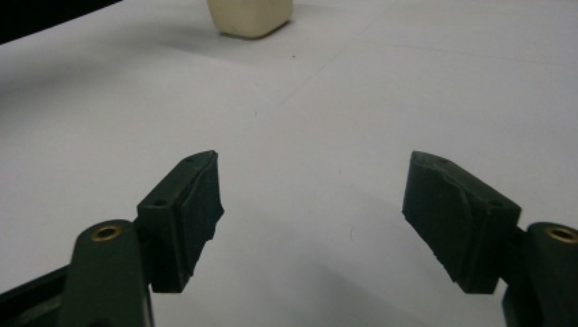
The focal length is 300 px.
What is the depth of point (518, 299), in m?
0.06
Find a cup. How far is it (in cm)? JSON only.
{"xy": [251, 18], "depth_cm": 31.3}
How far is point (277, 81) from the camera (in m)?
0.26
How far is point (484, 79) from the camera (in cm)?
22.4
